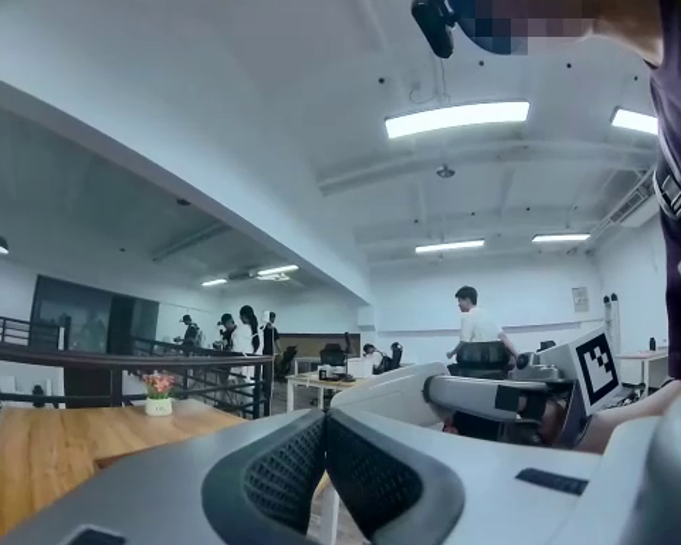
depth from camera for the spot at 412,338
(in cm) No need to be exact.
Close to 516 cm.

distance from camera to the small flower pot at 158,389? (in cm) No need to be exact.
The small flower pot at 158,389 sits about 69 cm away.

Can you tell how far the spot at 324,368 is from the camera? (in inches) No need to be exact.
I'd estimate 95 in.

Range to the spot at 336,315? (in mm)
Roughly 5879 mm from the viewpoint.

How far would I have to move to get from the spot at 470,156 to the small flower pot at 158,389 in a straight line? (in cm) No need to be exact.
Estimated: 402 cm.

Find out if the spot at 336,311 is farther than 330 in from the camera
No

